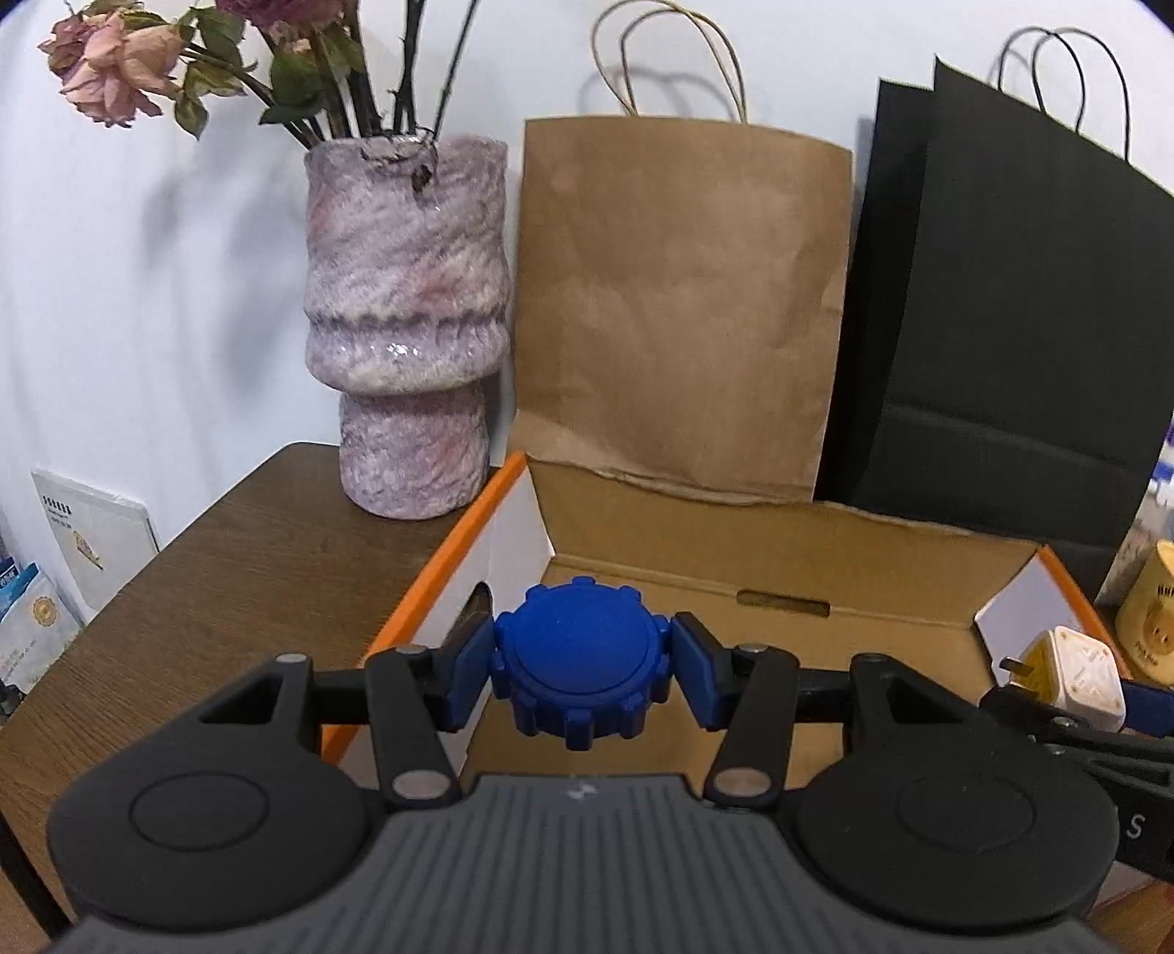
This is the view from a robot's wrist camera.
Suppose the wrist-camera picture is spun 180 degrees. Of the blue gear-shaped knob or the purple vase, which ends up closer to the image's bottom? the purple vase
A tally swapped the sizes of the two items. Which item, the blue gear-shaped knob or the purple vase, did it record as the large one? the blue gear-shaped knob
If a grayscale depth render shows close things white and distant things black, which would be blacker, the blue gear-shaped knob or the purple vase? the purple vase
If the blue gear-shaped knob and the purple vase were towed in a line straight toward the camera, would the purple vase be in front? no
